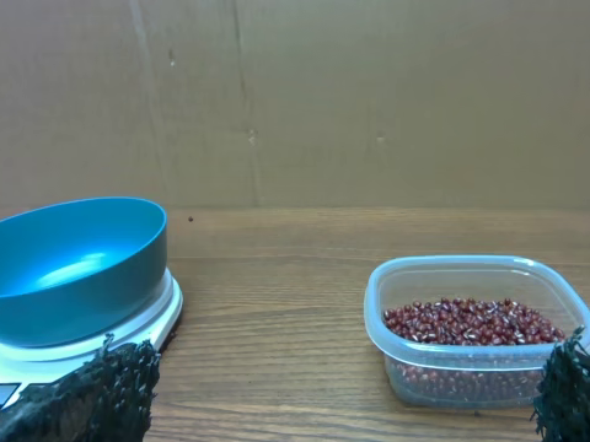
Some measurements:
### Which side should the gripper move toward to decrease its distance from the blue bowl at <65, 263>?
left

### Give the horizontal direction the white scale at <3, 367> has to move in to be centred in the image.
right

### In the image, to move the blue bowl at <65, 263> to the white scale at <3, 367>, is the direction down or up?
down

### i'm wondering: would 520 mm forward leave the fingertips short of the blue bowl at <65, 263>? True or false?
false

